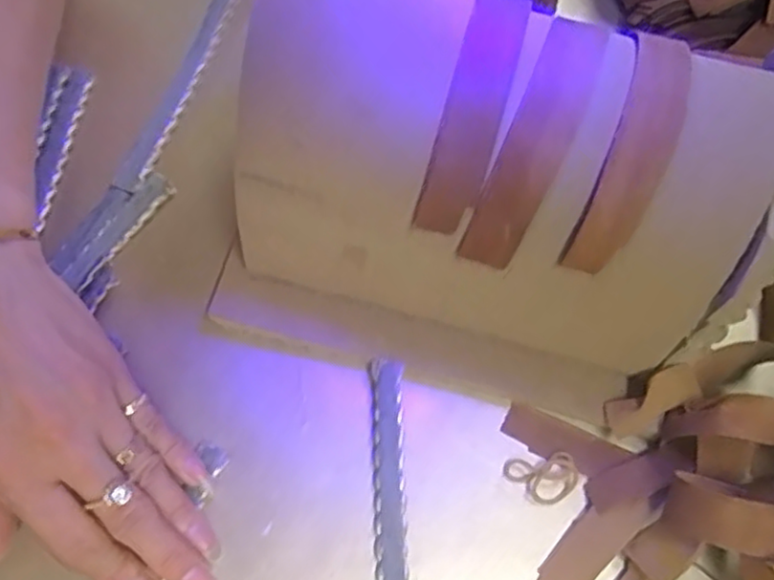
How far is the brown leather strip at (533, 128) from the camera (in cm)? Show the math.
Opposite edges: (587, 23), (485, 265)
True span ≈ 9.4 cm
Apparent span = sqrt((587 - 485)^2 + (265 - 23)^2) = 263 px
Focal length ≈ 680 px
Depth = focal length * true span / apparent span = 680 * 9.4 / 263 = 24.3 cm
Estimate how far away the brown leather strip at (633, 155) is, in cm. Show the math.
Opposite edges: (676, 40), (591, 275)
True span ≈ 8.8 cm
Apparent span = sqrt((676 - 591)^2 + (275 - 40)^2) = 250 px
Depth = focal length * true span / apparent span = 680 * 8.8 / 250 = 23.9 cm
